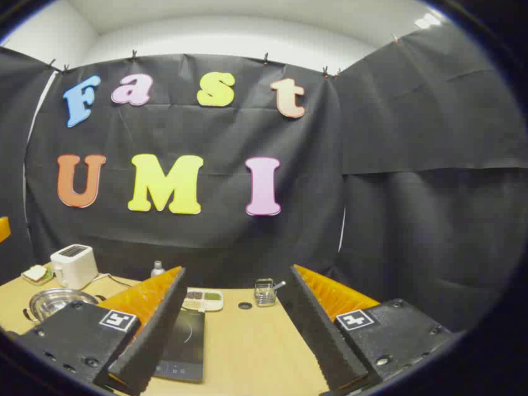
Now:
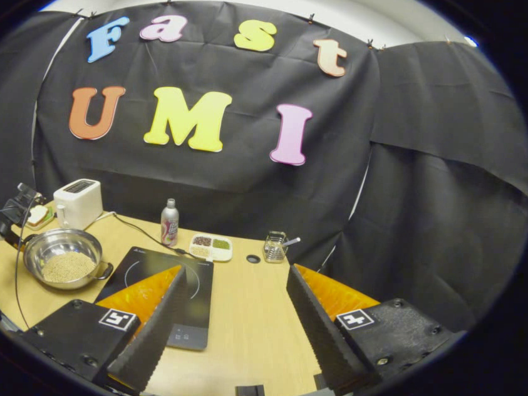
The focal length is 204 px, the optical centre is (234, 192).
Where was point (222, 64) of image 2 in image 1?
[190, 124]
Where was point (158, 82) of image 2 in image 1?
[134, 149]
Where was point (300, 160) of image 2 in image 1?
[276, 209]
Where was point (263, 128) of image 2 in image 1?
[236, 185]
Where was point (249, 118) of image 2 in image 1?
[221, 177]
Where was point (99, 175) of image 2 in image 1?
[91, 241]
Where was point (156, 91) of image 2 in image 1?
[134, 159]
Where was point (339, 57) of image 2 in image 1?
[297, 96]
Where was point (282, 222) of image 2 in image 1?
[269, 270]
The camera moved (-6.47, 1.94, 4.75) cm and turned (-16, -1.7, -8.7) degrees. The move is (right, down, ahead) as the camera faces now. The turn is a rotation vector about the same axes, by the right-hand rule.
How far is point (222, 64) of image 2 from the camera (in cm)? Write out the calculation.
In image 1: (190, 124)
Lens distortion: too large to triangulate
Estimated depth ≈ 74.8 cm
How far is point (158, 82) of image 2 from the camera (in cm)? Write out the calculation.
In image 1: (134, 149)
Lens distortion: too large to triangulate
Estimated depth ≈ 75.2 cm
